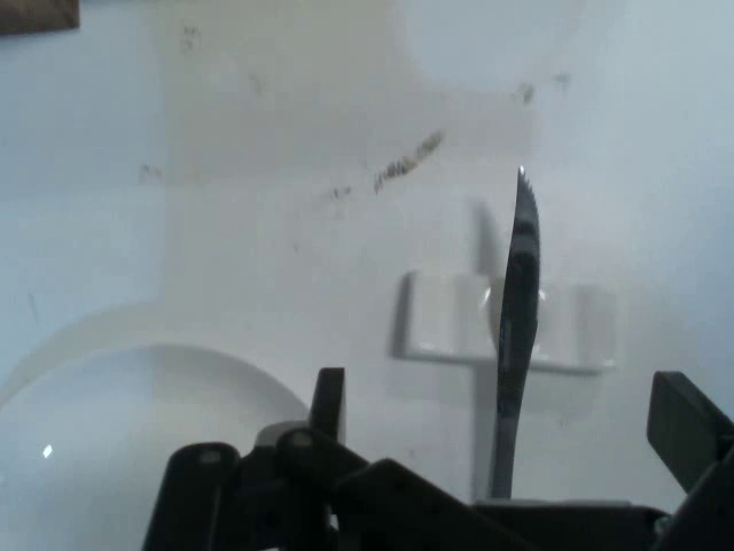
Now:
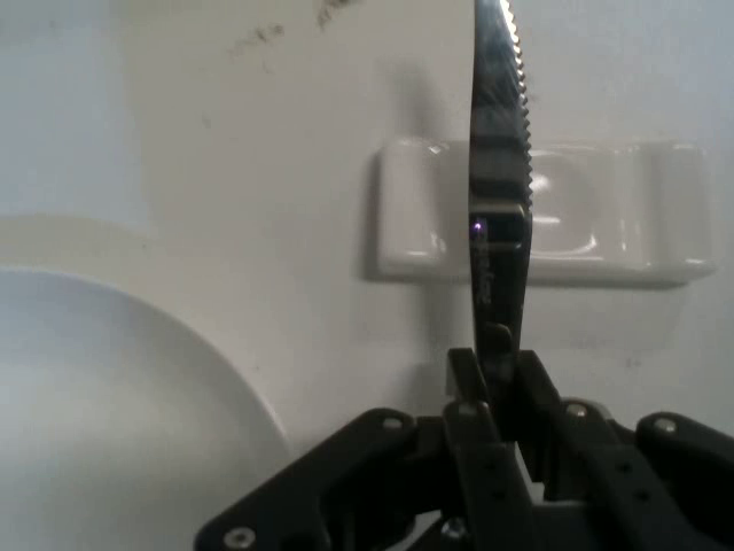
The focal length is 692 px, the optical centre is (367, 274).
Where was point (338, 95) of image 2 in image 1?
[385, 236]
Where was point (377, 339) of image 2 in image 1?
[402, 398]
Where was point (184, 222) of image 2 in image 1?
[280, 313]
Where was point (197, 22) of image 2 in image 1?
[296, 182]
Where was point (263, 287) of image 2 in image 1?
[329, 359]
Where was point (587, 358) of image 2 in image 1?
[535, 418]
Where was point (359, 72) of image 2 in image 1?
[399, 222]
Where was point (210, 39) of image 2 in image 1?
[304, 194]
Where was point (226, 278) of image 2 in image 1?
[305, 352]
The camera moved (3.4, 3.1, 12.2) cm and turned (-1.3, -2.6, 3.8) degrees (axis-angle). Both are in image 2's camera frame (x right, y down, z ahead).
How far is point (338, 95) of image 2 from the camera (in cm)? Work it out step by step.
In image 1: (385, 236)
Lens distortion: small
With the camera's turn undone = (385, 236) rotated by (1.3, 2.6, -3.8) degrees = (413, 218)
Parallax in y = 218 - 95 = 123 px
Pixels from centre = 218 - 274 = -56 px
Depth = (focal length * move down - pixels from centre * move ahead) / parallax = (692 * 3.1 - (-56) * 12.2) / 123 = (2145.2 - (-683.2)) / 123 = 2828.4 / 123 = 23.0 cm
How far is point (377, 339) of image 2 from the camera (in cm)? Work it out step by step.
In image 1: (402, 398)
Lens distortion: small
With the camera's turn undone = (402, 398) rotated by (1.3, 2.6, -3.8) degrees = (441, 379)
Parallax in x = 441 - 377 = 64 px
Pixels from centre = 441 - 367 = 74 px
Depth = (focal length * move right - pixels from centre * move ahead) / parallax = (692 * 3.4 - 74 * 12.2) / 64 = (2352.8 - 902.8) / 64 = 1450 / 64 = 22.7 cm
